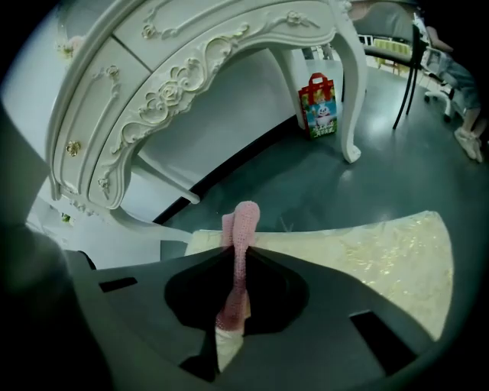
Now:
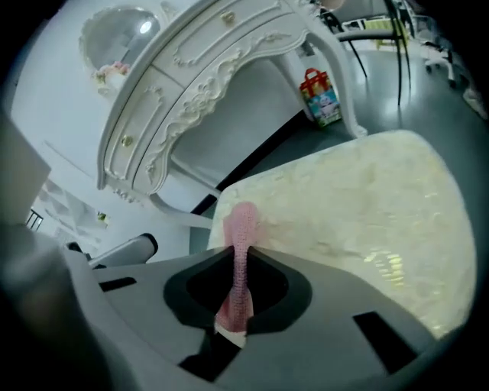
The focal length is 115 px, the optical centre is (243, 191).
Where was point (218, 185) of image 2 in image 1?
[192, 187]
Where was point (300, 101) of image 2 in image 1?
[296, 105]
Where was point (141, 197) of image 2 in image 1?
[101, 211]
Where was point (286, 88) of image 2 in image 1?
[283, 88]
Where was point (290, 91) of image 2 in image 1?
[287, 93]
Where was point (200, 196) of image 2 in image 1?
[171, 200]
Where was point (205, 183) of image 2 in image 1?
[177, 185]
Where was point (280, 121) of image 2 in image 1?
[269, 123]
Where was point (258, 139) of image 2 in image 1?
[243, 141]
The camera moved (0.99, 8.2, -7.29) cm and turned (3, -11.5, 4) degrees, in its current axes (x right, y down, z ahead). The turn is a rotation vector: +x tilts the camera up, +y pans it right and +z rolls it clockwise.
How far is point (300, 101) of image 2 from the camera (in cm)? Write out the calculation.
Same point in image 1: (296, 105)
Lens distortion: too large to triangulate
Depth by eye ~ 56.6 cm
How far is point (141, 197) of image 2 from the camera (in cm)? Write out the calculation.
Same point in image 1: (101, 211)
Lens distortion: too large to triangulate
Depth by eye ~ 37.6 cm
